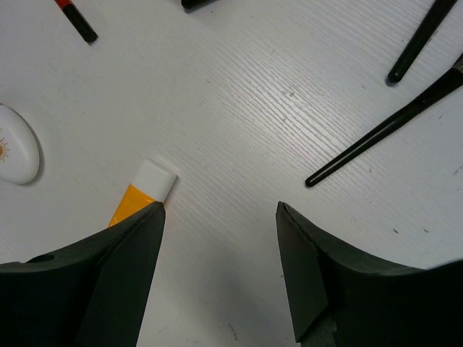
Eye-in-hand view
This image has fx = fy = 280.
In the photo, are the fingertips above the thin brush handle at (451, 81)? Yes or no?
No.
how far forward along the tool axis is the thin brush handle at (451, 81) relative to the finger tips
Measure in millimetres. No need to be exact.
Looking down the gripper's axis, the fingertips are behind the thin brush handle at (451, 81) by 109 mm.
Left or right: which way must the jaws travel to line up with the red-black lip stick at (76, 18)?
Aligning the TCP with the red-black lip stick at (76, 18) requires a shift to the left.
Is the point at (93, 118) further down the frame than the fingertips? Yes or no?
No.
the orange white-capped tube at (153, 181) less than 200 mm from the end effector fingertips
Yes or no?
Yes
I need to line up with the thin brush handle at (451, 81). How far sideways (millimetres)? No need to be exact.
The side offset from the fingertips to the thin brush handle at (451, 81) works out to 170 mm to the right.
